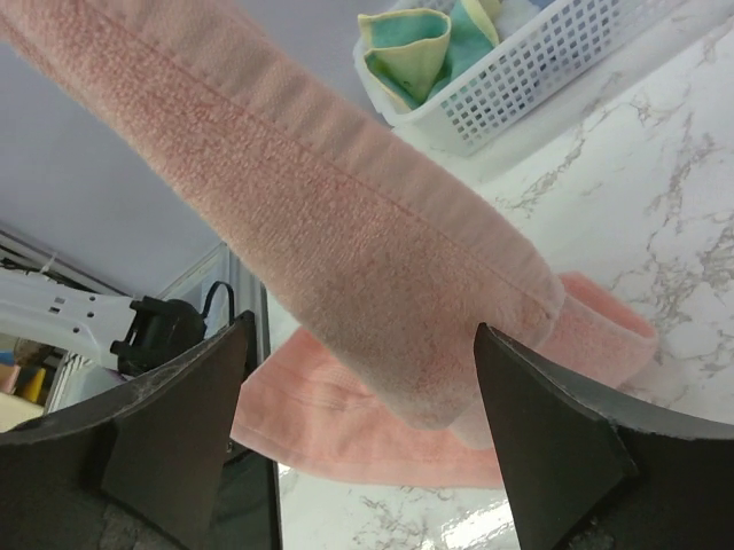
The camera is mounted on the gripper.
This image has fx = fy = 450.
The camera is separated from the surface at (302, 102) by 12.8 cm.
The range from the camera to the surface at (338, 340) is 16.0 cm.
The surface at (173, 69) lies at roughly 11.9 cm from the camera.
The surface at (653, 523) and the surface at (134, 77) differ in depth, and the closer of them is the surface at (653, 523).
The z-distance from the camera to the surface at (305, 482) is 41.0 cm.
